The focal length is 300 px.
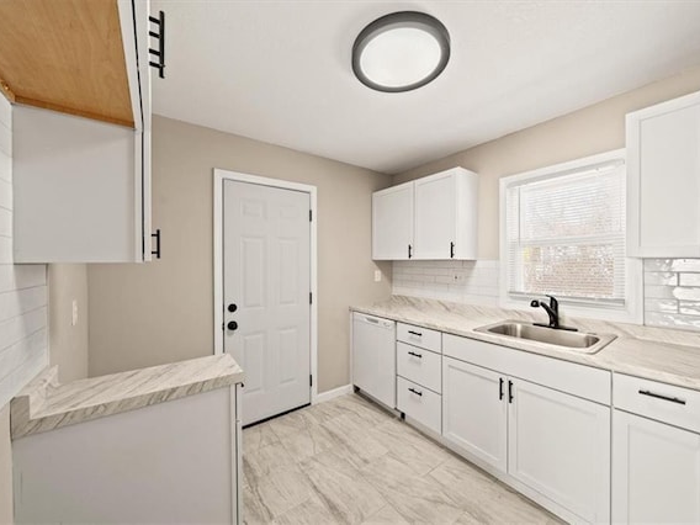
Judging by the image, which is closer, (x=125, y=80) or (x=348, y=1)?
(x=125, y=80)

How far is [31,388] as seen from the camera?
1.08m

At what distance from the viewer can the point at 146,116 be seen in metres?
1.08

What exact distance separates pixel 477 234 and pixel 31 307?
2915 millimetres

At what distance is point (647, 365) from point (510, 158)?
5.92 feet

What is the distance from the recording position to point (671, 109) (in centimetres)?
149

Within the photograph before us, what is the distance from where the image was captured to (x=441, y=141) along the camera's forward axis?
274 cm

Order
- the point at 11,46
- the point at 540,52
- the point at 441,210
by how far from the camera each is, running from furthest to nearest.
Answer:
1. the point at 441,210
2. the point at 540,52
3. the point at 11,46

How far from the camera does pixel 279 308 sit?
287cm

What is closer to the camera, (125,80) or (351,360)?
(125,80)

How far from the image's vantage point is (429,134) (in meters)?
2.61

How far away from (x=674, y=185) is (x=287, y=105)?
7.53 feet

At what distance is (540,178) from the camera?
2.36 metres

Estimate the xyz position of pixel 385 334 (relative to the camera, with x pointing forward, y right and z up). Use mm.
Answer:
(2876, 339, -682)

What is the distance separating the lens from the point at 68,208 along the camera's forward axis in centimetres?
104

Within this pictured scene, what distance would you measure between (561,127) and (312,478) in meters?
3.06

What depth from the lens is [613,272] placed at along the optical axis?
201cm

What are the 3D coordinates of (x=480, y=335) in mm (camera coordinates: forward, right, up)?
(2035, 884, -496)

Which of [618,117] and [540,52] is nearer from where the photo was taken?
[540,52]

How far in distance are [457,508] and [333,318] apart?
1.88 meters

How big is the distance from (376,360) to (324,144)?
2.11 meters

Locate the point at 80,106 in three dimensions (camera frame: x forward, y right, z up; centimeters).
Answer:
(102, -88, 51)

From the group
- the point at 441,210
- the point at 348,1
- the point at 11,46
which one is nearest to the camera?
the point at 11,46
